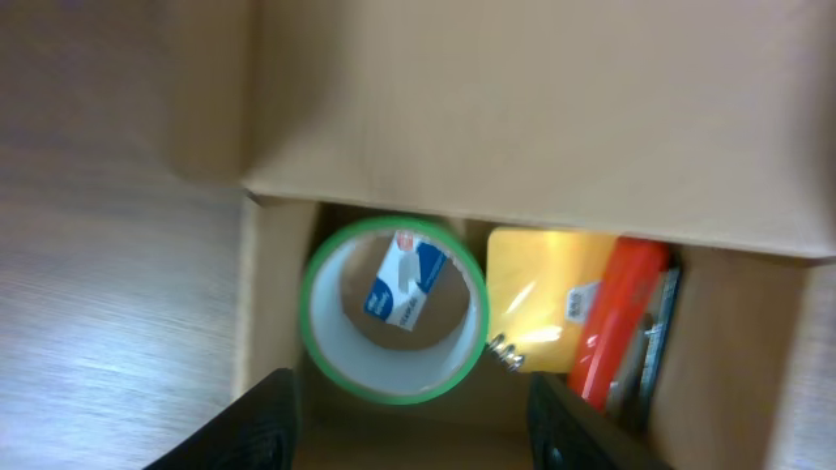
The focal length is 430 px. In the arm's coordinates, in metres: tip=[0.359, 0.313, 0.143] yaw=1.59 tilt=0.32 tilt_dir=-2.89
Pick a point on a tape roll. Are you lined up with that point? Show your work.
Tape roll: at (393, 377)
Spot straight below the gripper: (434, 269)
Gap right in the image ~ -0.019 m
Gap up in the image ~ -0.051 m
Image right, in the arm's axes = (cos(yaw), sin(yaw)) = (cos(1.59), sin(1.59)) = (-0.019, 1.000)
Image up, in the arm's axes = (-sin(yaw), cos(yaw)) = (-1.000, -0.019)
Move = gap right * image right + gap up * image up = -0.019 * (-0.019, 1.000) + (-0.051) * (-1.000, -0.019) = (0.051, -0.018) m
Goal = tip + move = (0.359, 0.313) + (0.051, -0.018) = (0.410, 0.295) m
Length of the move = sqrt(0.051**2 + (-0.018)**2) = 0.054 m
Lined up (within 0.02 m)? 0.054 >= 0.02, so no
